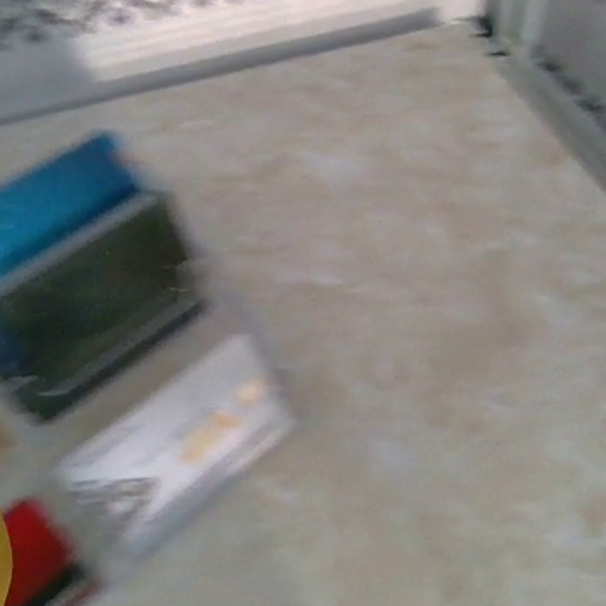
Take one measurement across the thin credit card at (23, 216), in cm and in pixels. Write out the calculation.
True size ≈ 2.8 cm
Endpoints: (5, 185), (43, 251)
Size in pixels = sqrt((43 - 5)^2 + (251 - 185)^2) = 76 px
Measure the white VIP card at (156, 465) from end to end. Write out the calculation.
True size ≈ 9.0 cm
Endpoints: (87, 516), (272, 380)
Size in pixels = sqrt((272 - 87)^2 + (516 - 380)^2) = 230 px
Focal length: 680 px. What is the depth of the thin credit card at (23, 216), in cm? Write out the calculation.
Depth = focal length * true size / size in pixels = 680 * 2.8 / 76 = 25.1 cm
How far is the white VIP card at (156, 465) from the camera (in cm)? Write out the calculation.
Depth = focal length * true size / size in pixels = 680 * 9.0 / 230 = 26.6 cm
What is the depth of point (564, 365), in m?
0.330
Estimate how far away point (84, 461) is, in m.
0.250
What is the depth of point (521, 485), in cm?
29.2
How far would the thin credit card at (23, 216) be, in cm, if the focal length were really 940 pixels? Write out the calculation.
Depth = focal length * true size / size in pixels = 940 * 2.8 / 76 = 34.6 cm
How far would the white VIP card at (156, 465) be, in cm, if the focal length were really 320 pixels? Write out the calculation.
Depth = focal length * true size / size in pixels = 320 * 9.0 / 230 = 12.5 cm
